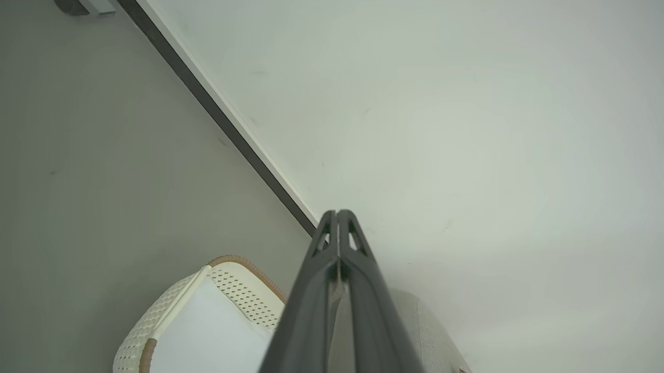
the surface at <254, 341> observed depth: 519 mm
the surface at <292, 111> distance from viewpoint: 653 mm
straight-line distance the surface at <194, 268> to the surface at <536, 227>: 914 mm
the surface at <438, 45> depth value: 515 mm
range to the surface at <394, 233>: 842 mm
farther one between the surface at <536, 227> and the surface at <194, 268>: the surface at <536, 227>
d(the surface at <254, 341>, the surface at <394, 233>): 521 mm
